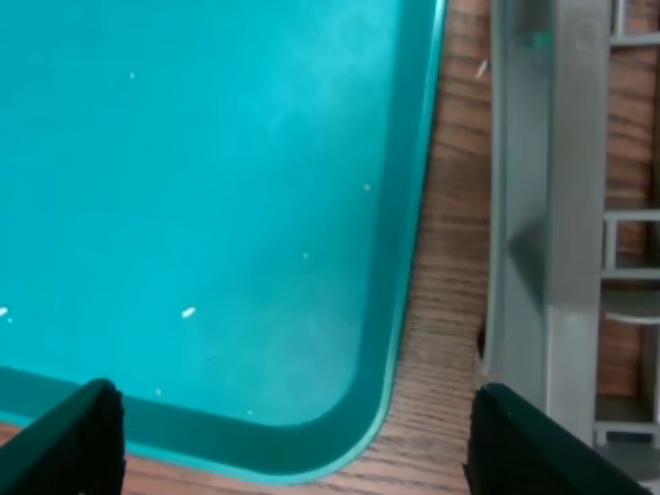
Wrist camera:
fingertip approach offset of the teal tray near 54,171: 0.15 metres.
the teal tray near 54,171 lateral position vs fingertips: 0.10 metres left.
